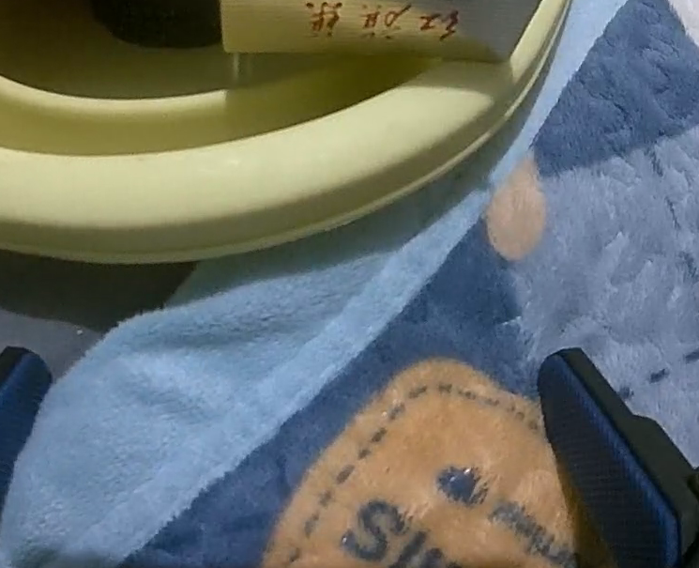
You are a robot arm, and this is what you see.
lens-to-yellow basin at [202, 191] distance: 9 centimeters
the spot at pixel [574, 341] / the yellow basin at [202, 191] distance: 8 centimeters
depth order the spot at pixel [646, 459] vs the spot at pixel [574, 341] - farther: The spot at pixel [574, 341]
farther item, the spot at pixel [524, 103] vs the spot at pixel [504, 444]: The spot at pixel [524, 103]
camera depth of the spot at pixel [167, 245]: 9 centimeters
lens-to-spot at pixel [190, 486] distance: 10 centimeters
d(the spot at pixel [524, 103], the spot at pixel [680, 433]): 9 centimeters
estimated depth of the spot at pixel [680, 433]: 11 centimeters
